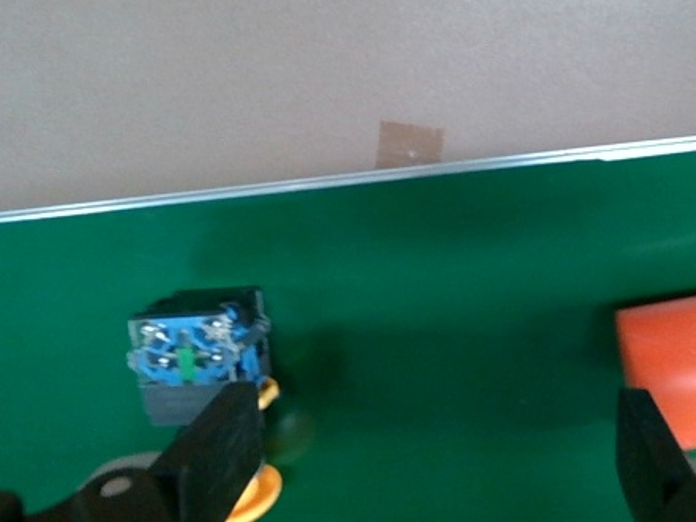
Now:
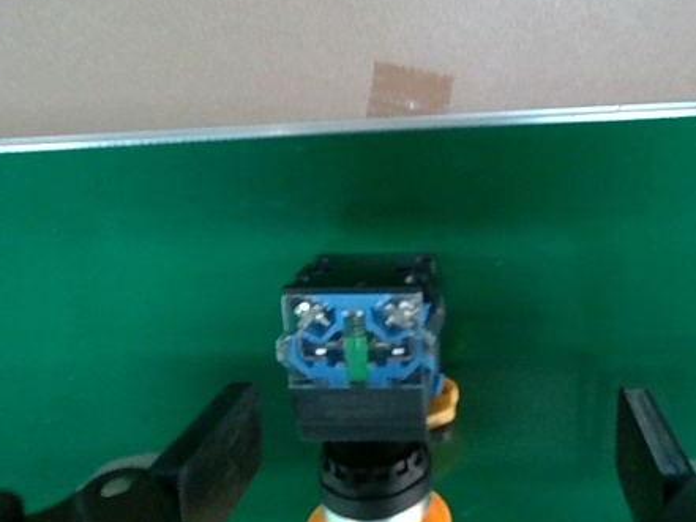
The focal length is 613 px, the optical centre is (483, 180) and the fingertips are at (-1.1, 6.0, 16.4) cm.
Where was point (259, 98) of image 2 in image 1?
[289, 155]
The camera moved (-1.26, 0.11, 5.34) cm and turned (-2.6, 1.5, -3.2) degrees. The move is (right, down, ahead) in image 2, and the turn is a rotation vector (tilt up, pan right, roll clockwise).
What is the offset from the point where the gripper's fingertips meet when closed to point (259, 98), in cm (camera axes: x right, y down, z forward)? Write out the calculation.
Match in image 1: (289, 155)
Lens distortion: small, but the shift is too small to rely on once the turn is undone
Estimated depth ~ 22.5 cm
Right of the camera = (x - centre x) * depth / focal length = (259 - 483) * 22.5 / 613 = -8.2 cm
Down from the camera = (y - centre y) * depth / focal length = (98 - 180) * 22.5 / 613 = -3.0 cm
Offset = (right, down, depth) - fingertips = (-8.2, -3.0, 22.5) - (-1.1, 6.0, 16.4) = (-7.1, -9.0, 6.1) cm
Between the fingers? no
